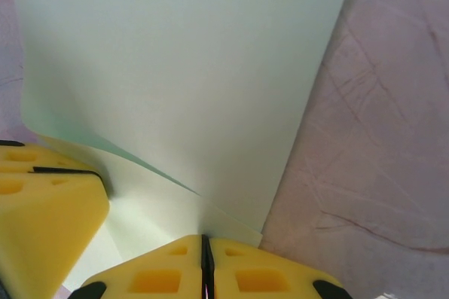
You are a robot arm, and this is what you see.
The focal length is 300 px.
Prompt: What distance separates the paper @ x=180, y=62 from the camera? Roughly is fine. Reply in plain English.
Response: In this image, the depth of the paper @ x=180, y=62 is roughly 71 mm.

Prompt: Find the left/right offset of the paper @ x=180, y=62 relative to the tips of the gripper. Roughly is fine. Reply in plain English.
Response: In the left-right direction, the paper @ x=180, y=62 is displaced from the claw by 7 mm to the left.

